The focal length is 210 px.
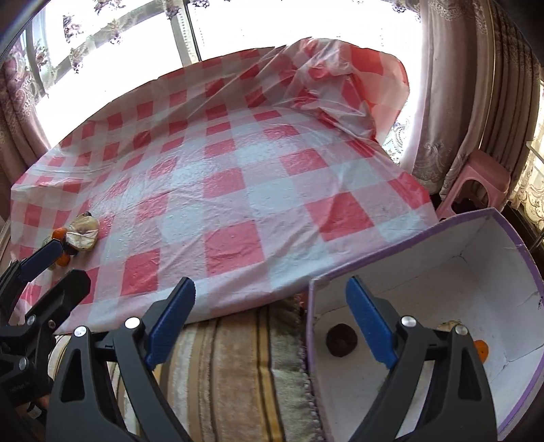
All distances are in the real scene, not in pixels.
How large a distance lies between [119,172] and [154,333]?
48.6cm

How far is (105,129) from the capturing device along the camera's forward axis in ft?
1.489

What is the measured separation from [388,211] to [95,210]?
19.06 inches

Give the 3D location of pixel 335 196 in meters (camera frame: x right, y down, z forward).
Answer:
(0.071, -0.031, 0.225)

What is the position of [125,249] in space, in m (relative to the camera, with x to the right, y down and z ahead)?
(-0.189, 0.032, 0.224)

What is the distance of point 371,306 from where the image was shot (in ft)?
0.262

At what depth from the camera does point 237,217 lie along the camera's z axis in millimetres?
226

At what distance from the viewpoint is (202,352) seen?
0.137 metres

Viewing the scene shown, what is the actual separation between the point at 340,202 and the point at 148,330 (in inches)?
8.16

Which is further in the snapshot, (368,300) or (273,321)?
(273,321)

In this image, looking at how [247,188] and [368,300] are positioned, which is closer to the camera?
[368,300]

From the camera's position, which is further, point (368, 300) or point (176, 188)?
point (176, 188)

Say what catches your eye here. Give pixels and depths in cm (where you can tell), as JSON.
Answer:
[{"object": "orange", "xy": [480, 349]}, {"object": "dark fruit", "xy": [341, 340], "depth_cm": 19.8}, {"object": "purple-rimmed white box", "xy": [482, 272]}, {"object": "striped fabric", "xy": [231, 374], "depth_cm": 12.4}, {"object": "pink stool", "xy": [477, 177]}]

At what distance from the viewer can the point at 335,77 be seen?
27.9cm

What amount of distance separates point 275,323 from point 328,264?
2.83 inches

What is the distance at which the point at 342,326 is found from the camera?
8.12 inches

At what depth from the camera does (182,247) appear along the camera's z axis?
0.210 metres

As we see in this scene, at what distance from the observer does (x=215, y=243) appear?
207 mm
